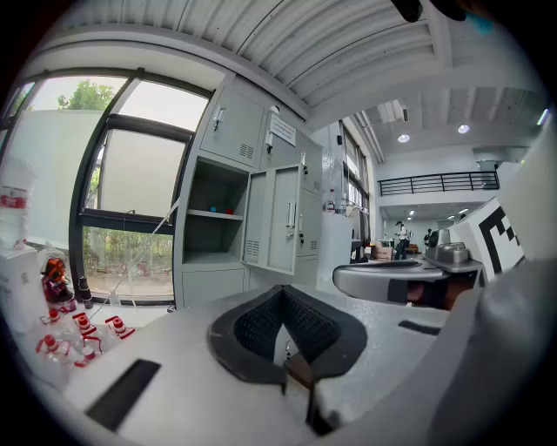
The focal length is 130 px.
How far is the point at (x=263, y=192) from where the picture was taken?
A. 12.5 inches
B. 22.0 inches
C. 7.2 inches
B
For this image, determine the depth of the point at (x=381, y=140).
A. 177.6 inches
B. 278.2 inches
A
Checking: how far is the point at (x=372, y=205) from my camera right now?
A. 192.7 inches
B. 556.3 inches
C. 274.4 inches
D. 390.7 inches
A
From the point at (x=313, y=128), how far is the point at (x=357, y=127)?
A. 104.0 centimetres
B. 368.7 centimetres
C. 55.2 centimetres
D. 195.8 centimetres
B
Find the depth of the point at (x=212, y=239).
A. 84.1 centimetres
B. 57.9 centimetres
A
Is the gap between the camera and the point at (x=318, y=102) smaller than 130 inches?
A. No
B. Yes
B
